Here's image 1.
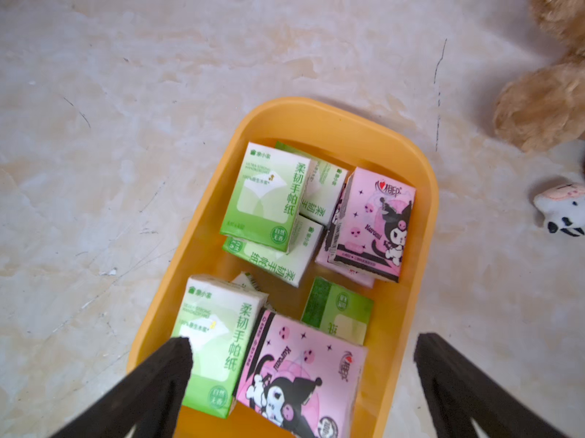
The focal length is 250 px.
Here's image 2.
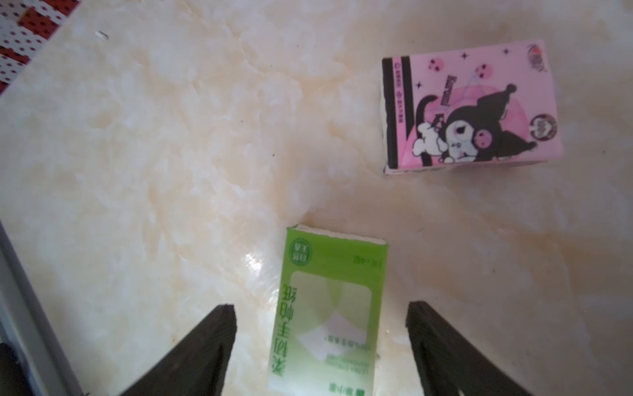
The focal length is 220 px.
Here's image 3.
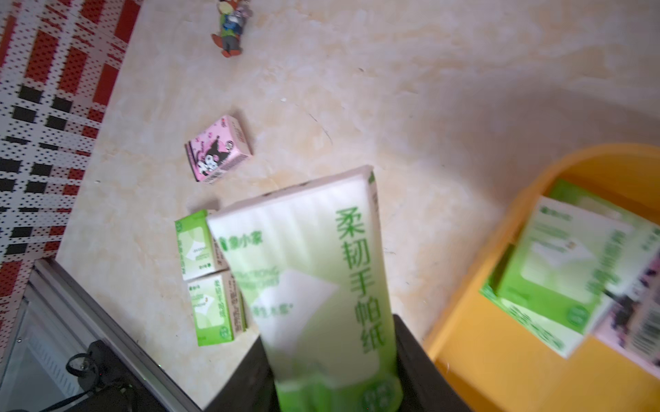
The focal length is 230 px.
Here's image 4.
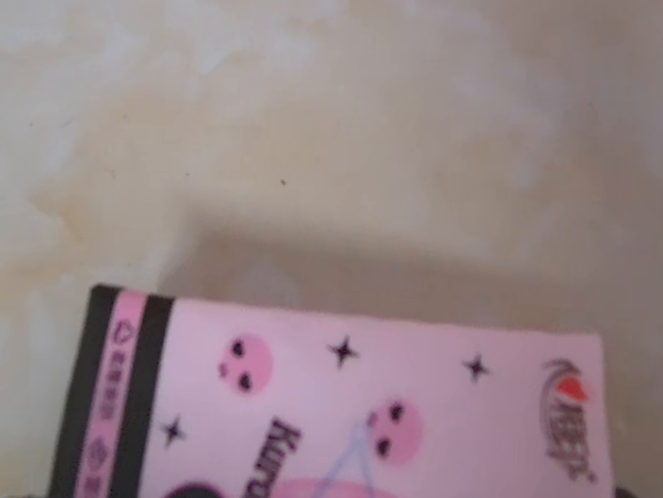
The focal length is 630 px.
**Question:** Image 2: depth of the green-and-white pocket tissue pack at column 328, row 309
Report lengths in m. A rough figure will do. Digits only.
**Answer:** 0.10

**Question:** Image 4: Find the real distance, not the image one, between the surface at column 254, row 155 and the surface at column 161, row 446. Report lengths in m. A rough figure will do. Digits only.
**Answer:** 0.06

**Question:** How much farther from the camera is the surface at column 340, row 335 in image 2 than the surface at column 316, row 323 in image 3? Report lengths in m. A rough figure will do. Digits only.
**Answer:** 0.04

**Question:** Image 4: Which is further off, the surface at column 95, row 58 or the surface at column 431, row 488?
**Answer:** surface at column 95, row 58

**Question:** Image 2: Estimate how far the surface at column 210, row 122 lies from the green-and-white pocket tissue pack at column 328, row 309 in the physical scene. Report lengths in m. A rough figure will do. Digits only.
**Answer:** 0.14

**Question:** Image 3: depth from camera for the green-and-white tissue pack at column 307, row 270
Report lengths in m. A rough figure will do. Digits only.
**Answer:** 0.06

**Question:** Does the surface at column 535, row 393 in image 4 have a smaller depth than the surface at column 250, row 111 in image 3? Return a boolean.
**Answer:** true

